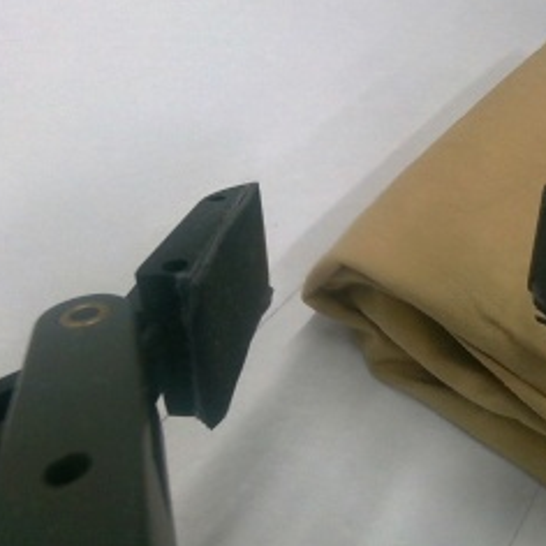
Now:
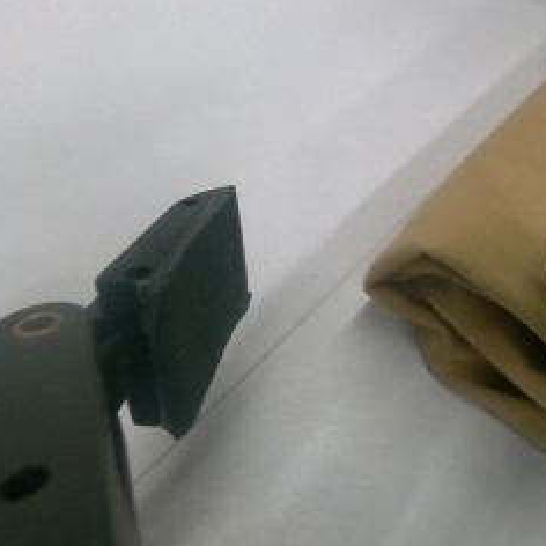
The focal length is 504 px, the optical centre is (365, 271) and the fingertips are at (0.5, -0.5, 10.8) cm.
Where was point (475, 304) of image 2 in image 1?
[394, 308]
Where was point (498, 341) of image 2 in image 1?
[418, 339]
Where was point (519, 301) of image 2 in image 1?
[431, 303]
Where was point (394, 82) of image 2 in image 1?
[341, 120]
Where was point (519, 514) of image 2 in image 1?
[455, 493]
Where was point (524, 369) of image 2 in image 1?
[445, 360]
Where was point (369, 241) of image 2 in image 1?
[312, 259]
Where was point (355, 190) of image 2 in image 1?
[303, 217]
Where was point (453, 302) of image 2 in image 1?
[378, 307]
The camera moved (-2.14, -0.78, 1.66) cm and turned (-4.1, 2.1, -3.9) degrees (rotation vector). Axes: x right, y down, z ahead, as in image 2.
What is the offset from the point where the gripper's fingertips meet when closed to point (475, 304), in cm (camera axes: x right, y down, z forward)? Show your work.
In image 1: (394, 308)
Lens distortion: small
Corrected for the turn = (394, 308) rotated by (4.1, -2.1, 3.9) degrees = (374, 273)
Shift in x = 374 - 475 = -101 px
Pixels from centre = 374 - 365 = 9 px
Depth = (focal length * move right - pixels from centre * move ahead) / shift = (504 * (-2.14) - 9 * 1.66) / (-101) = (-1078.56 - 14.94) / (-101) = -1093.5 / (-101) = 10.8 cm
Right of the camera = (x - centre x) * depth / focal length = (475 - 365) * 10.8 / 504 = 2.4 cm
Down from the camera = (y - centre y) * depth / focal length = (304 - 271) * 10.8 / 504 = 0.7 cm
From the fingertips = (right, down, depth) - fingertips = (2.4, 0.7, 10.8) - (0.5, -0.5, 10.8) = (1.9, 1.2, 0.0) cm
Would closing now pinch that exact spot? maybe
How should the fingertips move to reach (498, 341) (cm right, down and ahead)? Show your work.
In image 1: (418, 339)
Lens distortion: small
Corrected for the turn = (418, 339) rotated by (4.1, -2.1, 3.9) degrees = (396, 305)
Shift in x = 396 - 498 = -102 px
Pixels from centre = 396 - 365 = 31 px
Depth = (focal length * move right - pixels from centre * move ahead) / shift = (504 * (-2.14) - 31 * 1.66) / (-102) = (-1078.56 - 51.46) / (-102) = -1130.02 / (-102) = 11.1 cm
Right of the camera = (x - centre x) * depth / focal length = (498 - 365) * 11.1 / 504 = 2.9 cm
Down from the camera = (y - centre y) * depth / focal length = (341 - 271) * 11.1 / 504 = 1.5 cm
From the fingertips = (right, down, depth) - fingertips = (2.9, 1.5, 11.1) - (0.5, -0.5, 10.8) = (2.4, 2.0, 0.3) cm
Would closing now pinch that exact spot? no
